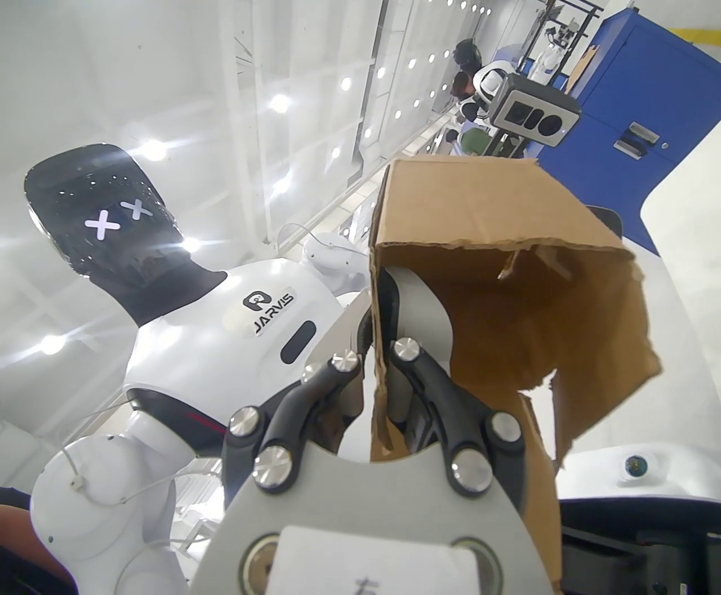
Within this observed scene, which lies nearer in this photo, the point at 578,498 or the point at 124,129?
the point at 578,498

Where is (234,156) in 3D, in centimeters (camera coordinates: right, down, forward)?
(-176.9, -167.4, 339.8)

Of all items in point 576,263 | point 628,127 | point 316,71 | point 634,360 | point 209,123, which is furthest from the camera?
point 316,71

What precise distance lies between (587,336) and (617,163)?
4.106 ft

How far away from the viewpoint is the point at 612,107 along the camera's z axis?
86.7cm

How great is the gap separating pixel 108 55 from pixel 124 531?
11.728ft

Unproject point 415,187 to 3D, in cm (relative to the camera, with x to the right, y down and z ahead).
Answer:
(2.0, -4.2, 11.7)

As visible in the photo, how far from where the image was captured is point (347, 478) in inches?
2.21

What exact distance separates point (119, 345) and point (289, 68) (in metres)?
4.122

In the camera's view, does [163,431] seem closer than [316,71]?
Yes

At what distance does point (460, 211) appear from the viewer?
0.100m

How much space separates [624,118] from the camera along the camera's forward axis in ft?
2.850

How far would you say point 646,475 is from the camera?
0.547 metres

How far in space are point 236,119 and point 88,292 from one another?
2.551 metres

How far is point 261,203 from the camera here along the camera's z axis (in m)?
4.063

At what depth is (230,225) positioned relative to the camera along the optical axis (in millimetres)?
3804

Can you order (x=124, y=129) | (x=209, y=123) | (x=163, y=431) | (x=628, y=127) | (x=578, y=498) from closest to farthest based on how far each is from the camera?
(x=163, y=431) → (x=578, y=498) → (x=628, y=127) → (x=124, y=129) → (x=209, y=123)

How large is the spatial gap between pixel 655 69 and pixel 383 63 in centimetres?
507.8

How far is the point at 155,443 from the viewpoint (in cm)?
27.6

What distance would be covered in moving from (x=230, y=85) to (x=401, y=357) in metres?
4.024

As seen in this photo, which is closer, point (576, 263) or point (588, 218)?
point (588, 218)

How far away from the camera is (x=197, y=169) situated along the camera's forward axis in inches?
122.80

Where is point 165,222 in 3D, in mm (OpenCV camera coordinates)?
(-305, -92, 380)
